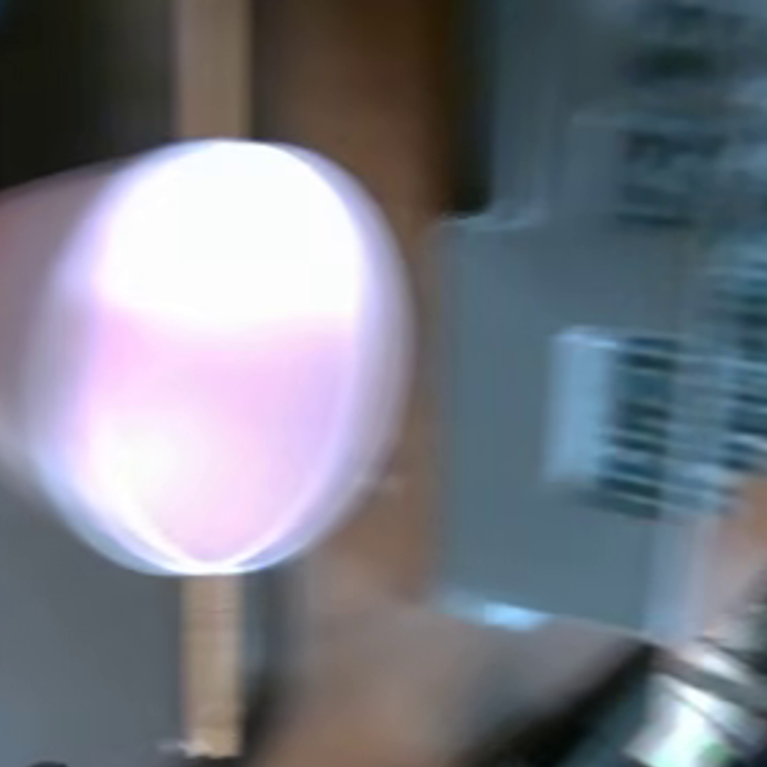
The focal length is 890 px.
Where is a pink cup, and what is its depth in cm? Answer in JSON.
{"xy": [239, 288], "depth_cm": 16.5}
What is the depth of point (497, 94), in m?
0.295
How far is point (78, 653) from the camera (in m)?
0.254
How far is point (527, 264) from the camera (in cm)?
30.4
